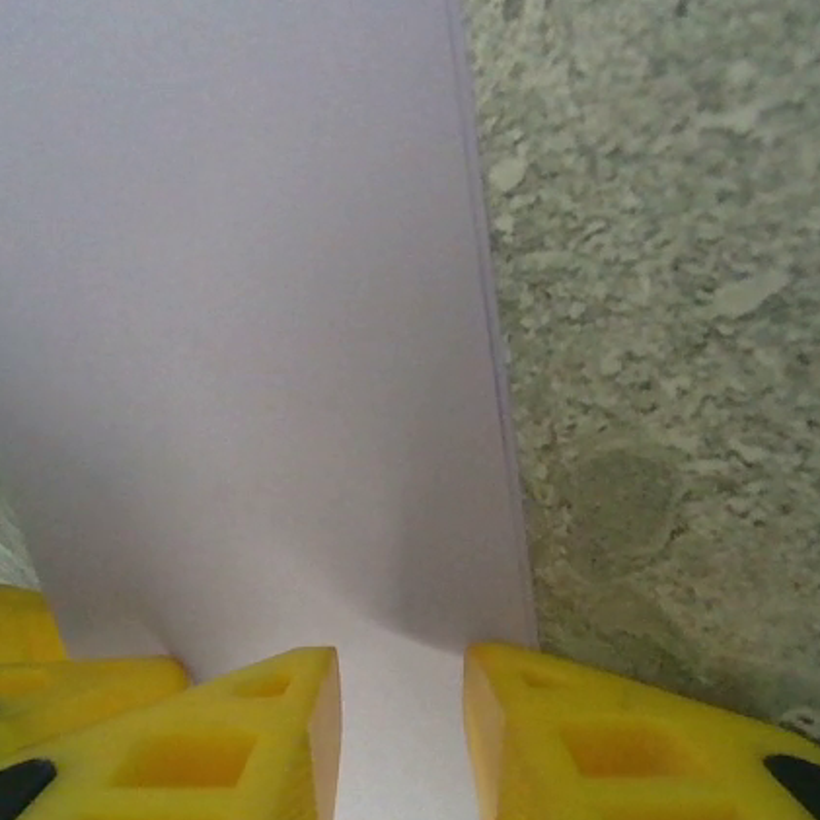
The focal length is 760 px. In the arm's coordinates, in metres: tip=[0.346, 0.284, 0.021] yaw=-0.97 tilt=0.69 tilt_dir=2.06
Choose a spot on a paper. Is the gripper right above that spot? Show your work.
Paper: at (178, 147)
Spot straight below the gripper: (430, 662)
Gap right in the picture ~ -0.032 m
Gap up in the picture ~ 0.062 m
Picture right, in the arm's axes = (cos(yaw), sin(yaw)) = (cos(-0.97), sin(-0.97)) = (0.565, -0.825)
Picture up, in the arm's axes = (-sin(yaw), cos(yaw)) = (0.825, 0.565)
Move = gap right * picture right + gap up * picture up = -0.032 * (0.565, -0.825) + 0.062 * (0.825, 0.565) = (0.033, 0.061) m
New position = tip + move = (0.346, 0.284) + (0.033, 0.061) = (0.379, 0.345) m
Length of the move = sqrt(0.033**2 + 0.061**2) = 0.069 m
Lined up (within 0.02 m)? 0.069 >= 0.02, so no
